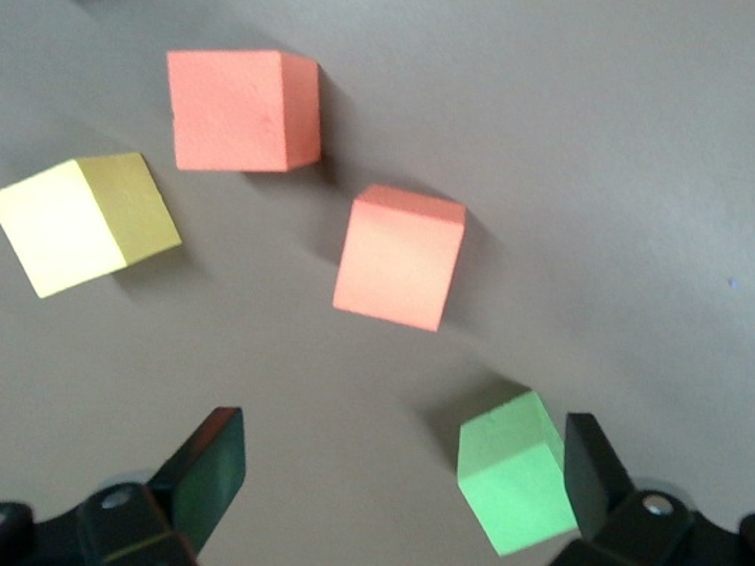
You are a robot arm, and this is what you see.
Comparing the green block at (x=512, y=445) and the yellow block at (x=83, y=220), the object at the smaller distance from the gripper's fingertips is the green block.
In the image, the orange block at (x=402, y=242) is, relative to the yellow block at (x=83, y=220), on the right.
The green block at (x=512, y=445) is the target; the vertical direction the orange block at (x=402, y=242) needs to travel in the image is down.
